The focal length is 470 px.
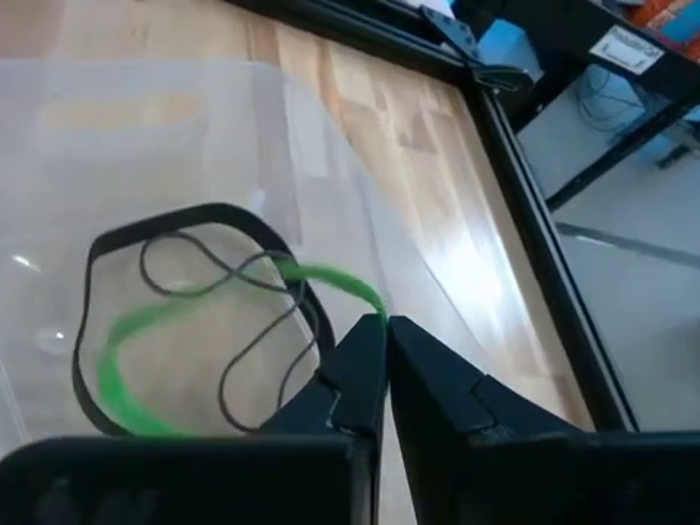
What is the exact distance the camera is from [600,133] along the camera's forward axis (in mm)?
2815

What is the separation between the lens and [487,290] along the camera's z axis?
315 millimetres

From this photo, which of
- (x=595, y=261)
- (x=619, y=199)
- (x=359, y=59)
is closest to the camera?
(x=359, y=59)

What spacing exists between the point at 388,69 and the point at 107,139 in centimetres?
25.1

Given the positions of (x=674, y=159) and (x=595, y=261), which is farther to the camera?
(x=674, y=159)

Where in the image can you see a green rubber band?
(126, 371)

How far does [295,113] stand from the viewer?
1.037 feet

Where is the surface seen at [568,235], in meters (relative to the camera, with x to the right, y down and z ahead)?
(0.967, -0.120, 2.096)

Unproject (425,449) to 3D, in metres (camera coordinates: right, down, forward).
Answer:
(0.012, 0.031, 0.079)

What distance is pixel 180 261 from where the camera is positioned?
22.0 centimetres

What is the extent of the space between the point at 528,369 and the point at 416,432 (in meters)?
0.235

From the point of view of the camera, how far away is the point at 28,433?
0.528 feet

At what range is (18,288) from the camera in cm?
18.3

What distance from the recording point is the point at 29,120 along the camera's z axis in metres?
0.222

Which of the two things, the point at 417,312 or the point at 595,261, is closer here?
the point at 417,312

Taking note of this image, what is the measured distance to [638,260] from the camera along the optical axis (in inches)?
90.44

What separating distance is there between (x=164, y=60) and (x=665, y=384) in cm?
218.0

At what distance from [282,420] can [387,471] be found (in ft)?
0.573
